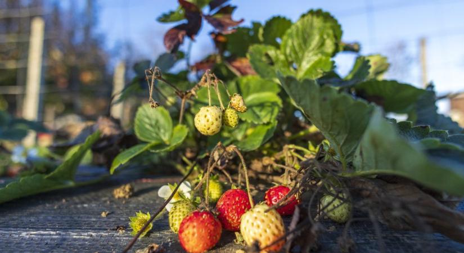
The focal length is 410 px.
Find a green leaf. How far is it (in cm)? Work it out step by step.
Position in the image: (330, 113)
Edges: (287, 76), (360, 138)
Apparent size = √((360 - 287)² + (138 - 76)²) = 96 px
True size ≈ 4.9 cm
Distance from the camera = focal length · true size / apparent size = 410 · 4.9 / 96 = 20.9 cm
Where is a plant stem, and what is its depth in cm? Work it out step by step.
Position in the image: (246, 175)
Edges: (236, 147), (252, 207)
Apparent size = √((252 - 236)² + (207 - 147)²) = 62 px
True size ≈ 3.5 cm
Distance from the camera = focal length · true size / apparent size = 410 · 3.5 / 62 = 23.1 cm
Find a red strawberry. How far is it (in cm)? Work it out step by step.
Position in the image: (232, 208)
Edges: (226, 229), (238, 189)
Apparent size = √((238 - 226)² + (229 - 189)²) = 42 px
True size ≈ 2.4 cm
Distance from the camera = focal length · true size / apparent size = 410 · 2.4 / 42 = 23.4 cm
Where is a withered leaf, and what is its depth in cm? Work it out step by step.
Position in the image: (223, 19)
Edges: (205, 18), (243, 19)
Apparent size = √((243 - 205)² + (19 - 18)²) = 38 px
True size ≈ 3.4 cm
Distance from the camera = focal length · true size / apparent size = 410 · 3.4 / 38 = 36.7 cm
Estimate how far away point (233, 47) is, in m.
0.418
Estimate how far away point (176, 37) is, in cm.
35.0
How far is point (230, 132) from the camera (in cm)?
35.2
